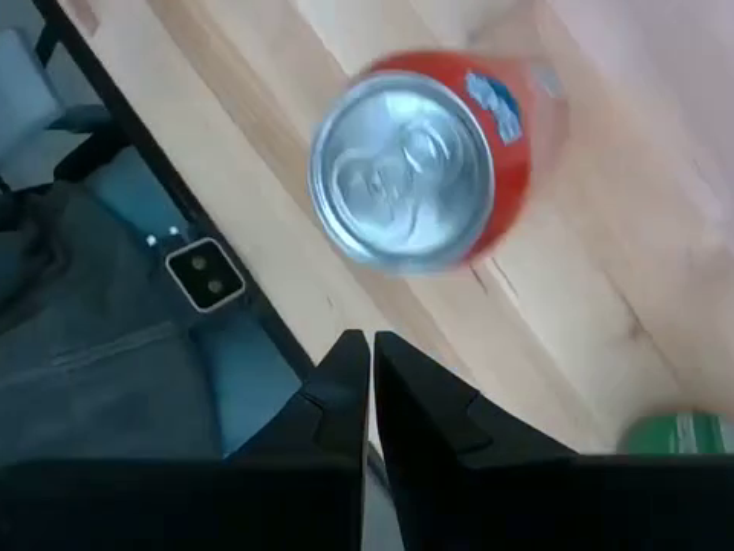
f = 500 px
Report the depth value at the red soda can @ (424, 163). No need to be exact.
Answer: 5 in
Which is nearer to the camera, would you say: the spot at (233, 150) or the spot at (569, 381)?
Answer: The spot at (569, 381)
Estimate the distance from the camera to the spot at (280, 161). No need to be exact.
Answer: 11 in
